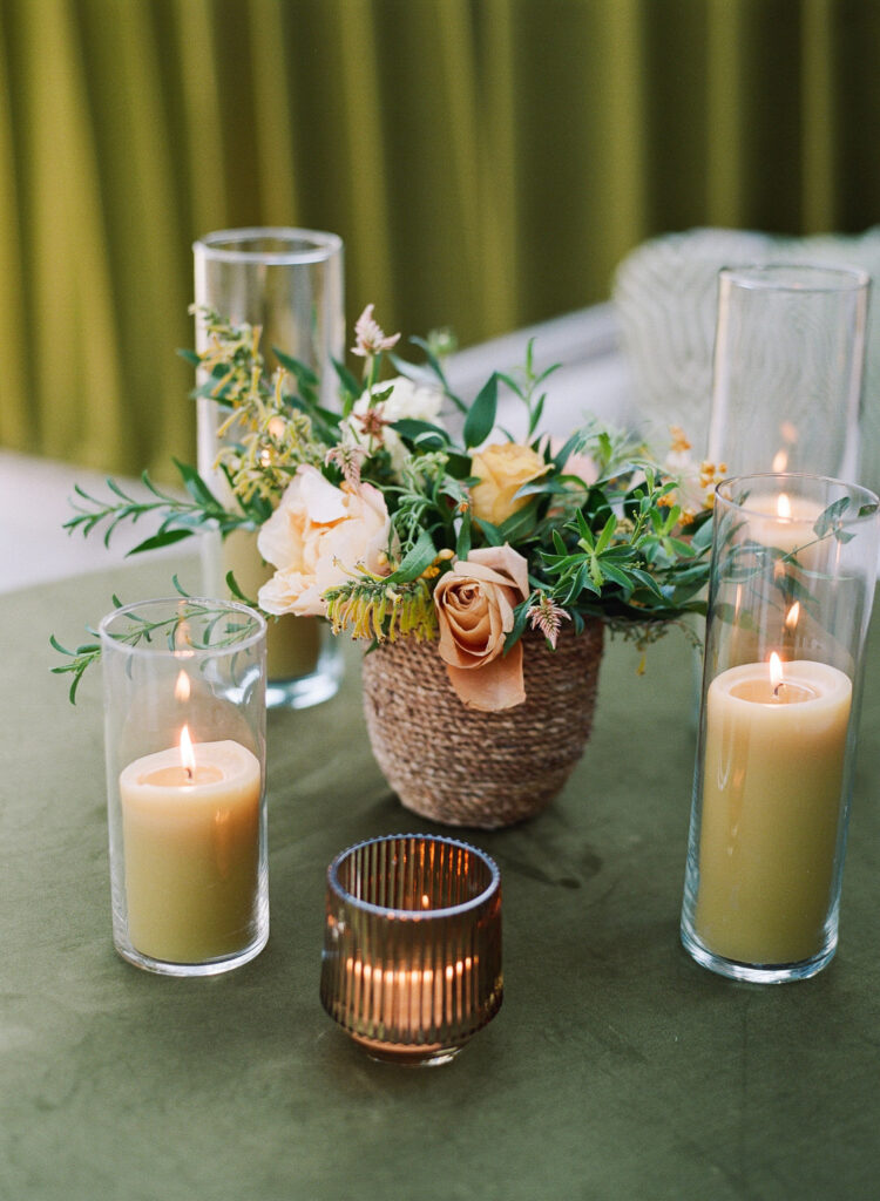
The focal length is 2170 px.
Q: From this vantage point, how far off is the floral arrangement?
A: about 116.1 centimeters
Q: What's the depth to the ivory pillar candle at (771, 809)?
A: about 107.6 centimeters
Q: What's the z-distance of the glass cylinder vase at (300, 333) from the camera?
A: about 140.7 centimeters
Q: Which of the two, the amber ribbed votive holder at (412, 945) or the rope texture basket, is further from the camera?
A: the rope texture basket
